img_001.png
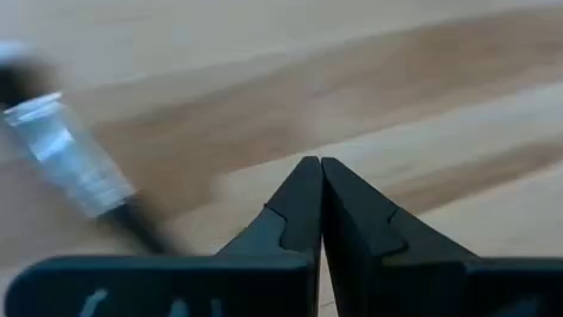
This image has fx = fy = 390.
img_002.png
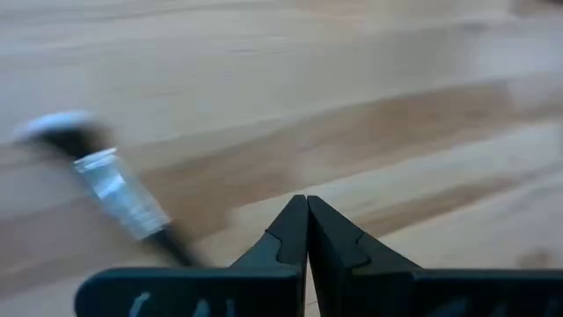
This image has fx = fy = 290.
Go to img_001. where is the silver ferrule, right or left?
left

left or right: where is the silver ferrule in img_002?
left

